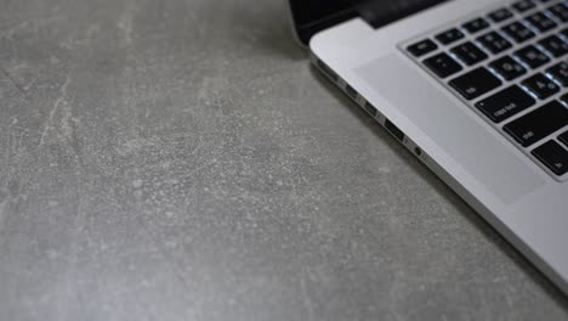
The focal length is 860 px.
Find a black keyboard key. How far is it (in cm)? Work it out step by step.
Position in the image: (505, 103)
Opposite edges: (480, 110), (532, 97)
Size in the image = √((532 - 480)² + (110 - 97)²) = 54 px
True size ≈ 2.6 cm
Distance from the camera = focal length × true size / size in the image = 860 × 2.6 / 54 = 41.4 cm
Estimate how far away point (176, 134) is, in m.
0.420
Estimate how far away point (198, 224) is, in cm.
38.7
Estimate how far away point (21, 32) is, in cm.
46.1
